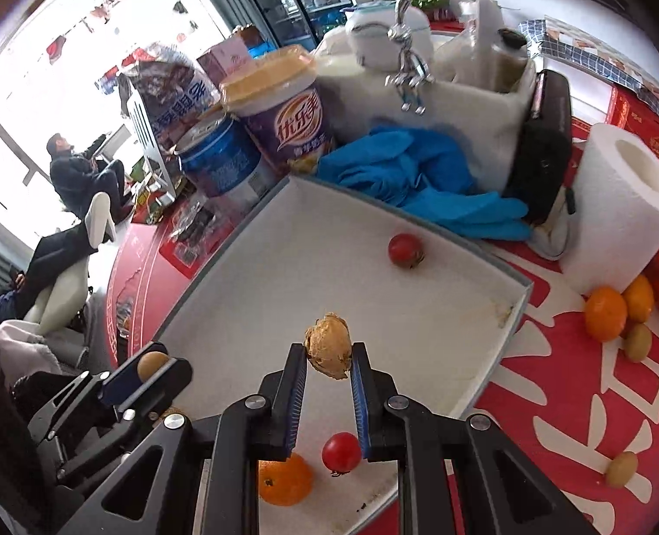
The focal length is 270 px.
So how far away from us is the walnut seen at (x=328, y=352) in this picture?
Approx. 4.3 in.
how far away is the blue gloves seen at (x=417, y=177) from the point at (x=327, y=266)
Approx. 3.6 in.
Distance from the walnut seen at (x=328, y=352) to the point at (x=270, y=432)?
Approx. 1.9 in.
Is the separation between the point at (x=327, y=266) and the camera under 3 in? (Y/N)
N.
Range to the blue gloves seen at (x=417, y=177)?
Approx. 6.7 in.
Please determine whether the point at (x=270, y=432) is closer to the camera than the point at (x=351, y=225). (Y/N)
Y.
